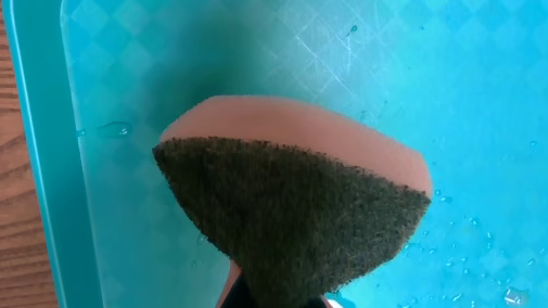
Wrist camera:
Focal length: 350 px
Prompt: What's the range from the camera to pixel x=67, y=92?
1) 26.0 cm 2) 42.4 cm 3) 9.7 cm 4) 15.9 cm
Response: 4

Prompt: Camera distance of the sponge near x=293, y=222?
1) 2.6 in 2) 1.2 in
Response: 1

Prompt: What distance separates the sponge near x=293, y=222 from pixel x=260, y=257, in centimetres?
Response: 1.0 cm

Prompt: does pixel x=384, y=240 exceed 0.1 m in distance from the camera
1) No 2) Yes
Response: 1

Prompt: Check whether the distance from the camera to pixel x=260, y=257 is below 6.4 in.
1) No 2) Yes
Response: 2

